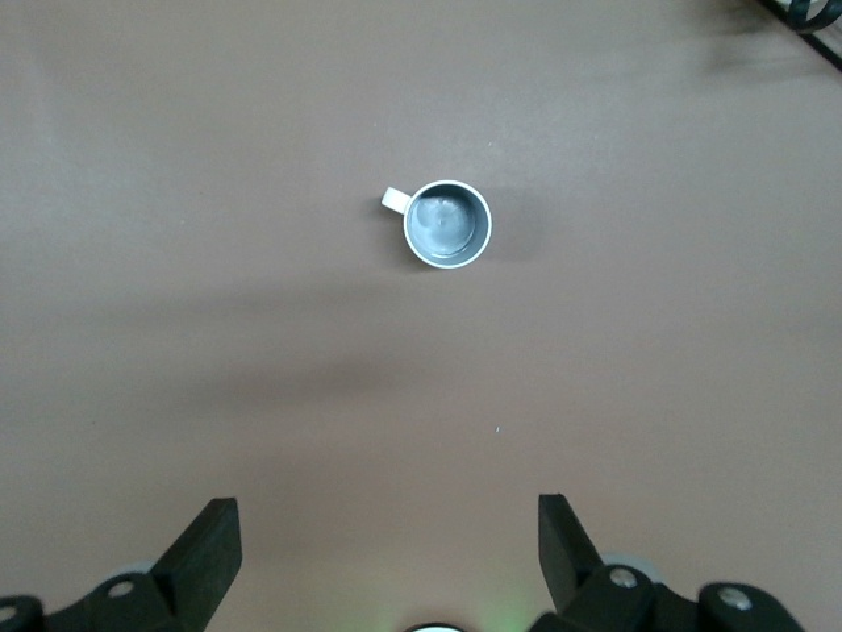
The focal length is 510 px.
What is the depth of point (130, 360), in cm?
60.4
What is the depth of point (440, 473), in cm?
63.3
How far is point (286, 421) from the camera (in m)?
0.620
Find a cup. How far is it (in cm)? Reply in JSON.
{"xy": [445, 216], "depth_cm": 56.0}
